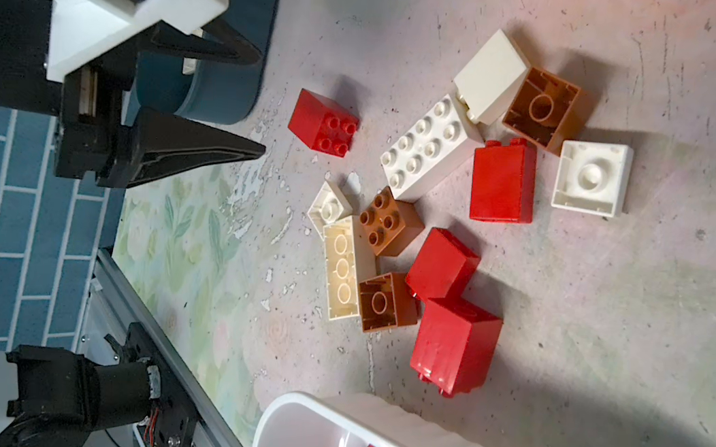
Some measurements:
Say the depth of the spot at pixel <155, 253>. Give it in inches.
24.4
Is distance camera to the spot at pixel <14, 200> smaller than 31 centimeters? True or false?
False
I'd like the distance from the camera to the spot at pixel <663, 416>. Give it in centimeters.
19.0
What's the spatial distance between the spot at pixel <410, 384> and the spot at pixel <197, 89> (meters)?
0.298
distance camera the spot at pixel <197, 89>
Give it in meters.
0.424
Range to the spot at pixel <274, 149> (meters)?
0.443
